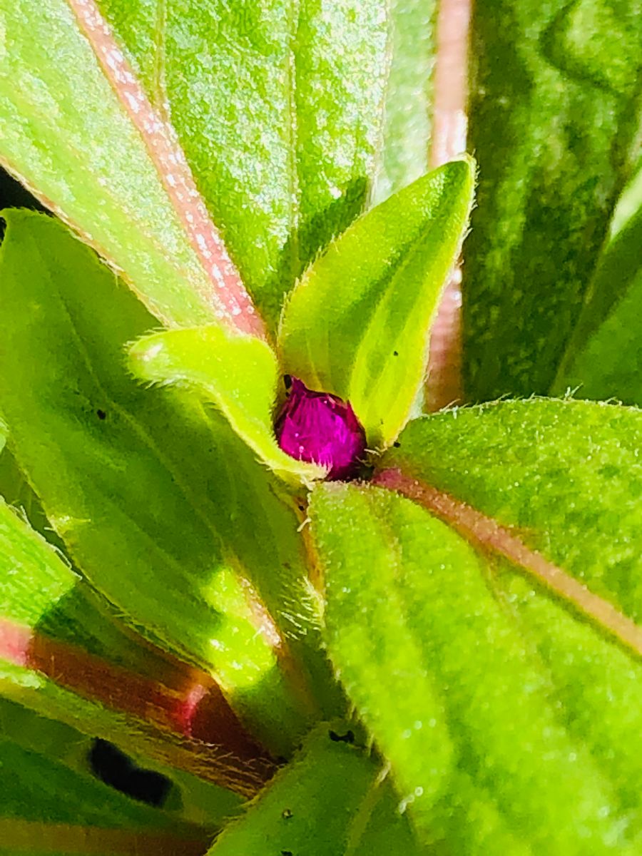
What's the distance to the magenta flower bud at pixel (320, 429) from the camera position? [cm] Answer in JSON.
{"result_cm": 10.7}
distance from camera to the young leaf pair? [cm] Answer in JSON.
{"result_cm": 10.6}
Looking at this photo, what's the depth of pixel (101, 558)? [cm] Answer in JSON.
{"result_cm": 11.2}
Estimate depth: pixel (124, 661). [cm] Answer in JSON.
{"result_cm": 12.5}
